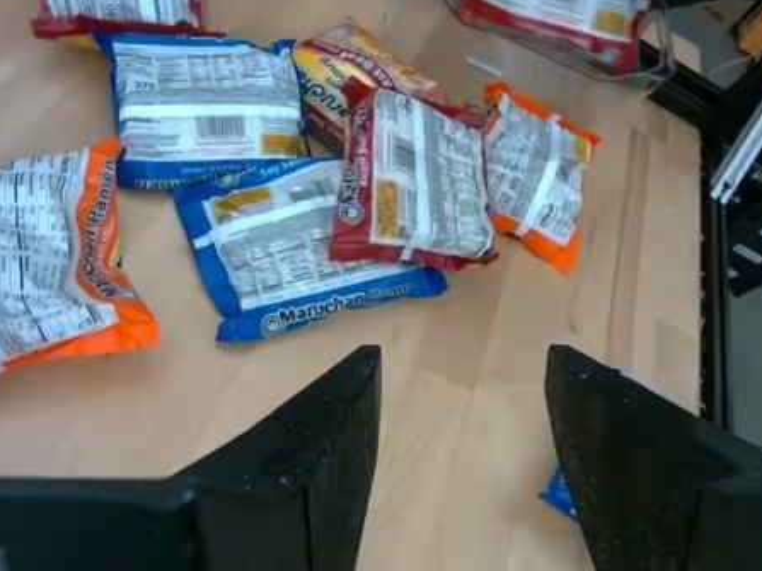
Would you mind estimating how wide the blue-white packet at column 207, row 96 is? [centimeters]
12.1
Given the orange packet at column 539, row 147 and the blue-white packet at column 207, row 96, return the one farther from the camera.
orange packet
